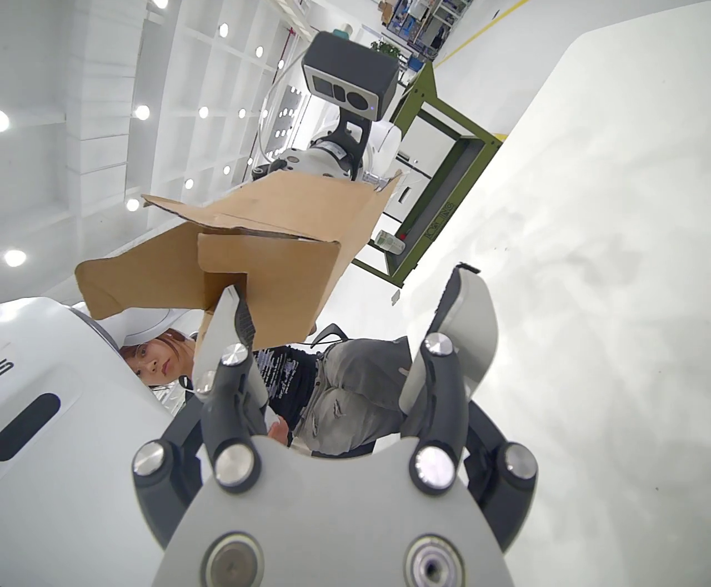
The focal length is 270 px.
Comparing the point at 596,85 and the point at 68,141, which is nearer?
the point at 596,85

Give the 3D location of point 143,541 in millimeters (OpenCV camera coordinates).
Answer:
(-200, 260, 250)

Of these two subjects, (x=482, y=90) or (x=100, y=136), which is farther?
(x=100, y=136)

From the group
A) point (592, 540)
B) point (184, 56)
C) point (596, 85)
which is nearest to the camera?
point (592, 540)

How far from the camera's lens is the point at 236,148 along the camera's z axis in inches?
231.54

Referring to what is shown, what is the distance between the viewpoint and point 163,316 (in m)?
0.473

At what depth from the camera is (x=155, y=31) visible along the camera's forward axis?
10.698ft

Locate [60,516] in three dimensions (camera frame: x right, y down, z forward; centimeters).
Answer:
(-26.3, 21.8, 22.1)

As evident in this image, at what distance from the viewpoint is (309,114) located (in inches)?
221.87

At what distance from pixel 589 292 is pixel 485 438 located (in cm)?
26.4

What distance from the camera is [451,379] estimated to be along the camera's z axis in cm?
7.4

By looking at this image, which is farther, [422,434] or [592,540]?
[592,540]

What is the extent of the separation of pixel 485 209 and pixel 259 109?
6.894 metres

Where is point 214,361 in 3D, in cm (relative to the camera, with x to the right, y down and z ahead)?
(-4.4, 2.6, 9.2)

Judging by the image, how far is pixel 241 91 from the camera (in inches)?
205.80

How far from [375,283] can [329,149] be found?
283.4 cm

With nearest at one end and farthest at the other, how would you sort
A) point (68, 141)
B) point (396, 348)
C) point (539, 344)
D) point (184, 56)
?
point (539, 344)
point (396, 348)
point (68, 141)
point (184, 56)

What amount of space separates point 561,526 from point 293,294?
0.275 m

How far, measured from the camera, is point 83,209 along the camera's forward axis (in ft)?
11.202

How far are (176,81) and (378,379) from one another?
5284mm

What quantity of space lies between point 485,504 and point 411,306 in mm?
552

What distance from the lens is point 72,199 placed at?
10.859 ft

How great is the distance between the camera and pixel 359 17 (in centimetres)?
474.1
